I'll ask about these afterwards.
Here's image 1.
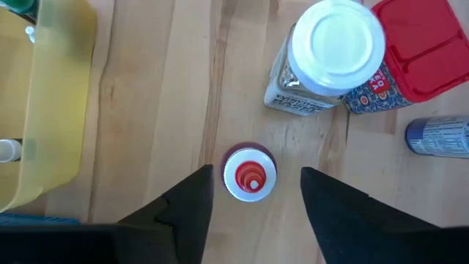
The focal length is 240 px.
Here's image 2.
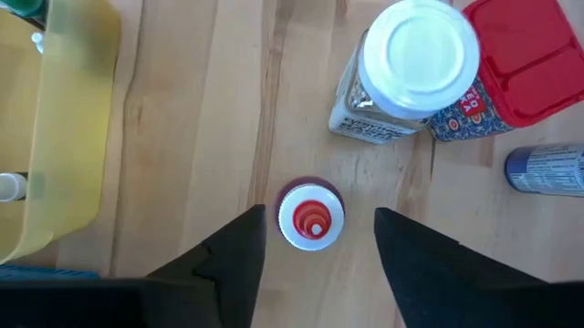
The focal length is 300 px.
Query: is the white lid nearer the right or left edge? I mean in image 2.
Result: Right
